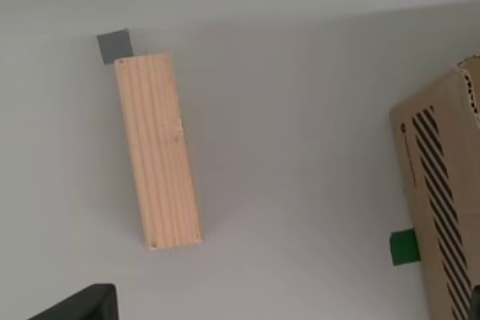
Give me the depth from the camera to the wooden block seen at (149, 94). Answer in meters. 0.355 meters
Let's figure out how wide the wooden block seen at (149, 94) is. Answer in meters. 0.034 meters
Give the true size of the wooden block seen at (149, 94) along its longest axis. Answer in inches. 4.8 inches
